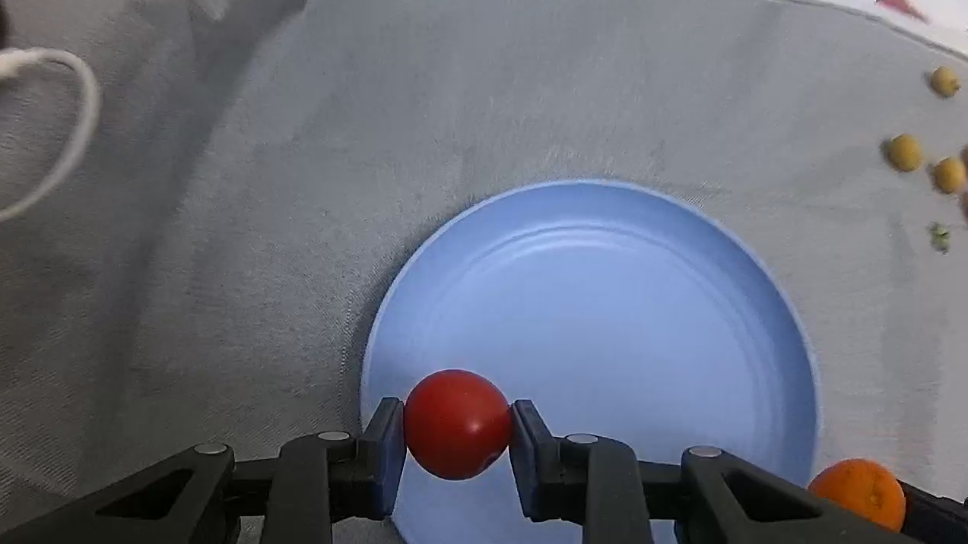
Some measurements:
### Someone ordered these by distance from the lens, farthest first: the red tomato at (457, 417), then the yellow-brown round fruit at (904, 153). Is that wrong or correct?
Wrong

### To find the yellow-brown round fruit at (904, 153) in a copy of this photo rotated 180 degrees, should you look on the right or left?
Left

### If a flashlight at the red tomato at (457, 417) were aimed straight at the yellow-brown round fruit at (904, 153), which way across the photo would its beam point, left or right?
Right

